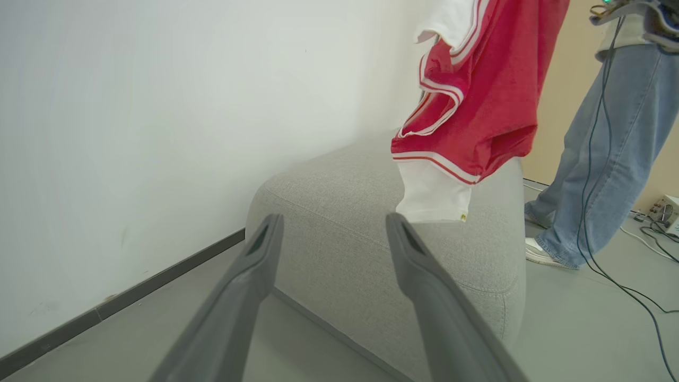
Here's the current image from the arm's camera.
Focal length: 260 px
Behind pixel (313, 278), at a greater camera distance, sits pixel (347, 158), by 19.3 cm.
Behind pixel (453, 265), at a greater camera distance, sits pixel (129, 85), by 8.0 cm.
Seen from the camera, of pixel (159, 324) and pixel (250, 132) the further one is pixel (250, 132).
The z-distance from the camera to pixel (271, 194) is 55.8 cm.
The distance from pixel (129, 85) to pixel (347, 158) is 49.5 cm.
